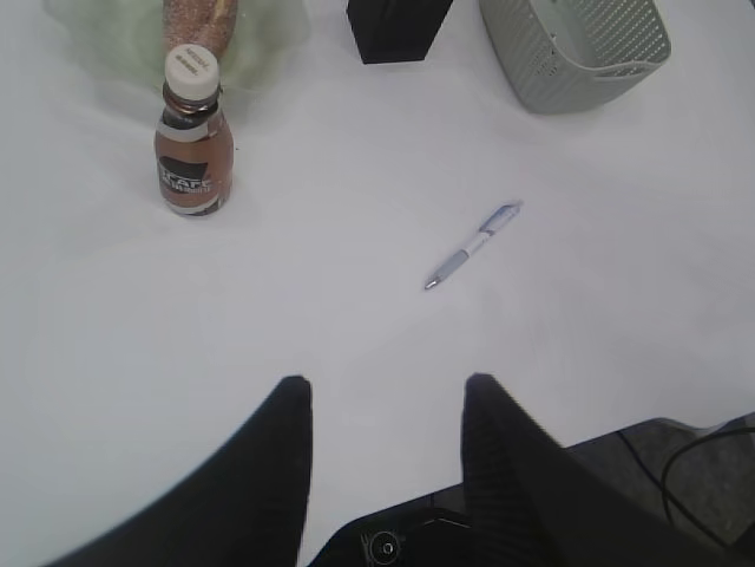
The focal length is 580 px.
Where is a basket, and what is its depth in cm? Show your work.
Location: (549, 38)
Opposite edges: (498, 56), (668, 56)
Apparent size = 668 - 498 = 170 px
Real size: about 17.5 cm
Depth = focal length * real size / apparent size = 580 * 17.5 / 170 = 59.7 cm
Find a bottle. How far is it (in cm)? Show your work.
Location: (192, 138)
Opposite edges: (157, 129), (229, 129)
Apparent size = 229 - 157 = 72 px
Real size: about 4.9 cm
Depth = focal length * real size / apparent size = 580 * 4.9 / 72 = 39.5 cm
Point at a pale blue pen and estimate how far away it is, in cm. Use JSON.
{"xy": [499, 219], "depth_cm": 57.4}
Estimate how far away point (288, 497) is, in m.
0.096
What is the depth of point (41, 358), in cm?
43.0
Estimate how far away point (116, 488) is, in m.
0.414
